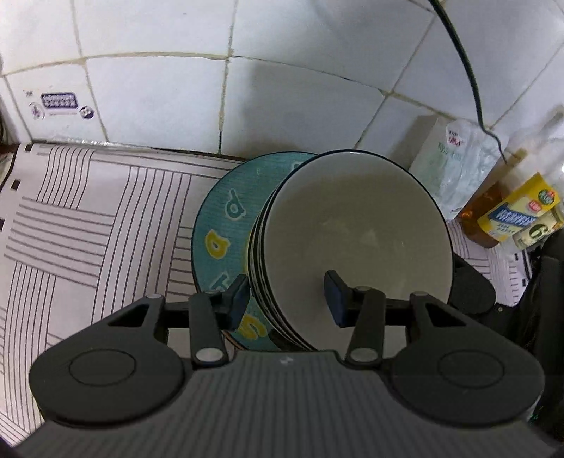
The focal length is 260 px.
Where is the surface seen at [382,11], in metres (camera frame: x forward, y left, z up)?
(0.136, -0.072, 0.156)

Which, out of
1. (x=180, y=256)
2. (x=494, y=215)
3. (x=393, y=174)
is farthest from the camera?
(x=494, y=215)

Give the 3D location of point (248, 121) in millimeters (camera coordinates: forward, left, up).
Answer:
(249, 37, 102)

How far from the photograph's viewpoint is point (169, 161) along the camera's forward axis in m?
0.27

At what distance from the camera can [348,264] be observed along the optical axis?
16.1 cm

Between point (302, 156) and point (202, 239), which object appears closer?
point (202, 239)

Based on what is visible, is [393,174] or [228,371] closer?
[228,371]

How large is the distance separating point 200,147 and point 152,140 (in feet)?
0.20

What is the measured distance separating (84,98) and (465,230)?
522 millimetres

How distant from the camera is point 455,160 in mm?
222

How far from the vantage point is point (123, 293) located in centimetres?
19.6

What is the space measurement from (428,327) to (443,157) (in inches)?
8.45

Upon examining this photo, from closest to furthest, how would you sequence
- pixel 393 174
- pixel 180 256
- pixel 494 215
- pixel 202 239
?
1. pixel 393 174
2. pixel 202 239
3. pixel 180 256
4. pixel 494 215

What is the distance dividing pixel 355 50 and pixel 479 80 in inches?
4.99

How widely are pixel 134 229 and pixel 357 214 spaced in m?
0.20

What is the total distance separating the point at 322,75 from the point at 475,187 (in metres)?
0.21

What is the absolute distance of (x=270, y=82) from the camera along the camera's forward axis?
0.21 metres

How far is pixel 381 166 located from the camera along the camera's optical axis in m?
0.15

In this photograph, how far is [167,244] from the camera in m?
0.23

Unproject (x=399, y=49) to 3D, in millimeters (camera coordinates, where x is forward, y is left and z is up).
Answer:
(165, -93, 141)

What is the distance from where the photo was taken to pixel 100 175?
23.7cm

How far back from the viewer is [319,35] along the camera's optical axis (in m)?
0.16

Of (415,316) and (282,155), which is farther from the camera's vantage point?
(282,155)
